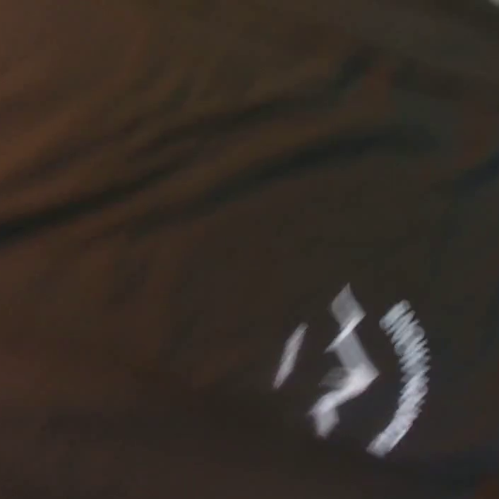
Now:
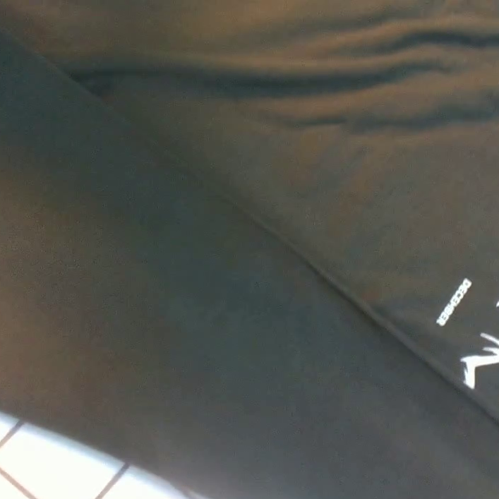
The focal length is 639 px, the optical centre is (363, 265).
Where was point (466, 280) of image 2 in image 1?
[302, 324]
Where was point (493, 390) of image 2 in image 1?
[356, 421]
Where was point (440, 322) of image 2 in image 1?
[287, 374]
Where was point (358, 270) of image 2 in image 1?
[190, 352]
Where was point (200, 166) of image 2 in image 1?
out of view
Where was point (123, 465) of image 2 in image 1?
out of view
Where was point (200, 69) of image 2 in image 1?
out of view
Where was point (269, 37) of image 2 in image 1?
[38, 157]
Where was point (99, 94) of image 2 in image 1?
out of view
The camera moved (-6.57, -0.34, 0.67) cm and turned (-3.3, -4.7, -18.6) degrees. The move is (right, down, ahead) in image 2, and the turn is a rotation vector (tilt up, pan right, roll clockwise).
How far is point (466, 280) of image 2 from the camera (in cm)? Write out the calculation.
In image 1: (302, 324)
Lens distortion: small
Without the rotation = (302, 324) rotated by (3.3, 4.7, 18.6) degrees = (344, 274)
Parallax in x = 344 - 466 = -122 px
Pixels from centre = 344 - 363 = -19 px
Depth = (focal length * move right - pixels from centre * move ahead) / parallax = (639 * (-6.57) - (-19) * 0.67) / (-122) = (-4198.23 - (-12.73)) / (-122) = -4185.5 / (-122) = 34.3 cm
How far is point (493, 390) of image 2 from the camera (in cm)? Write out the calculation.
In image 1: (356, 421)
Lens distortion: small
Without the rotation = (356, 421) rotated by (3.3, 4.7, 18.6) degrees = (364, 381)
Parallax in x = 364 - 493 = -129 px
Pixels from centre = 364 - 363 = 1 px
Depth = (focal length * move right - pixels from centre * move ahead) / parallax = (639 * (-6.57) - 1 * 0.67) / (-129) = (-4198.23 - 0.67) / (-129) = -4198.9 / (-129) = 32.5 cm
